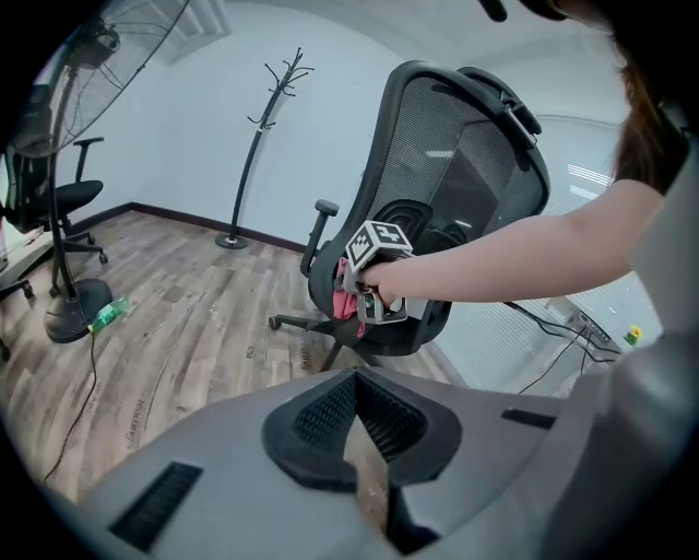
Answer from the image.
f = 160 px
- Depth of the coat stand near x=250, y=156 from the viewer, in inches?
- About 40.9 in from the camera.
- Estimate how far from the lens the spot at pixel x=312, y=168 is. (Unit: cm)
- 134.6 cm from the camera.
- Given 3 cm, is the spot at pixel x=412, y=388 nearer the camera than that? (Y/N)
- N
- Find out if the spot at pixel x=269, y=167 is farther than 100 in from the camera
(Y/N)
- N
